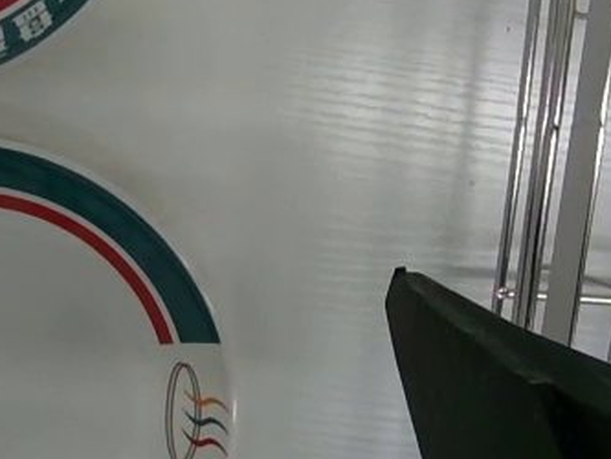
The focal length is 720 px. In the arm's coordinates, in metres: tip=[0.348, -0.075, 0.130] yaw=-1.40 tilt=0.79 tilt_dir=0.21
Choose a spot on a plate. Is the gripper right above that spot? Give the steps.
Plate: at (79, 450)
Where the gripper would land: (197, 218)
Gap right in the picture ≈ -0.047 m
Gap up in the picture ≈ -0.092 m
Picture right, in the arm's axes = (cos(yaw), sin(yaw)) = (cos(-1.40), sin(-1.40)) = (0.170, -0.985)
Picture up, in the arm's axes = (-sin(yaw), cos(yaw)) = (0.985, 0.170)
Move = gap right × picture right + gap up × picture up = -0.047 × (0.170, -0.985) + (-0.092) × (0.985, 0.170) = (-0.099, 0.031) m
Target = tip + move = (0.348, -0.075) + (-0.099, 0.031) = (0.249, -0.044) m
Distance to move = √((-0.099)² + 0.031²) = 0.104 m
Lined up (within 0.02 m)? 0.104 ≥ 0.02, so no
